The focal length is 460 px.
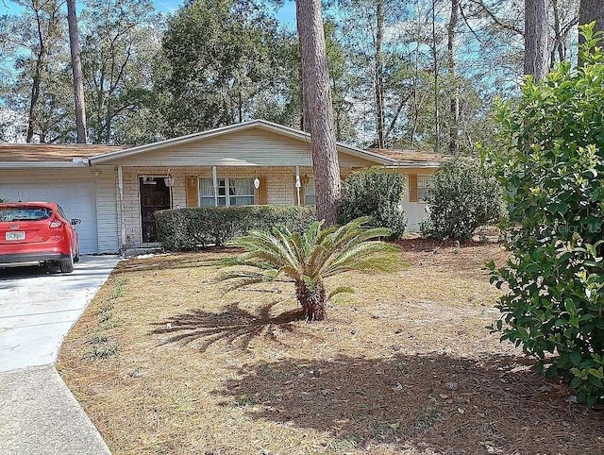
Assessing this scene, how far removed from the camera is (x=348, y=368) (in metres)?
3.68

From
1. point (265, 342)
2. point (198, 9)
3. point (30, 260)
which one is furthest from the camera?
point (198, 9)

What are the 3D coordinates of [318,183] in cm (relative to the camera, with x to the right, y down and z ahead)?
(38, -100, 1049)

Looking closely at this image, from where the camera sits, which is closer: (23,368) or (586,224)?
(586,224)

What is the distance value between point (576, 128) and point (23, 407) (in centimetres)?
403

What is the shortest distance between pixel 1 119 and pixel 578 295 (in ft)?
111

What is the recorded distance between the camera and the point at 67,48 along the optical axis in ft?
90.4

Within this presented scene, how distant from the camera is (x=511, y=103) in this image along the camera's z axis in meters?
3.15

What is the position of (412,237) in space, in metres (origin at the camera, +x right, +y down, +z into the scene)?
(3.05, 0.27, 12.69)

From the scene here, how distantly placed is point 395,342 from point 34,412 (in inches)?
115

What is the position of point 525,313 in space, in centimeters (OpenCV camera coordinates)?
(135, 52, 279)

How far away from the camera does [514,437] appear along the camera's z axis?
2572 mm

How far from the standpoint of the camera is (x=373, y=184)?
453 inches

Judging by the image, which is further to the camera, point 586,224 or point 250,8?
point 250,8

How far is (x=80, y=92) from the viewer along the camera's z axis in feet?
69.2

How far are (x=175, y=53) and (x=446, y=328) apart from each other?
21888 millimetres

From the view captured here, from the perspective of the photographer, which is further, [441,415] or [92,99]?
[92,99]

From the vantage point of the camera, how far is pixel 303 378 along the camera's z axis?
139 inches

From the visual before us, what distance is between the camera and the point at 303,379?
3.50 m

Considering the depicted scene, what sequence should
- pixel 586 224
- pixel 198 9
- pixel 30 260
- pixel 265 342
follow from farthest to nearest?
pixel 198 9 > pixel 30 260 > pixel 265 342 > pixel 586 224

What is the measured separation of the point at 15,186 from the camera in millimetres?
12961

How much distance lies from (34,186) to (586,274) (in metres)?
14.1

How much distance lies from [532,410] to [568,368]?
342mm
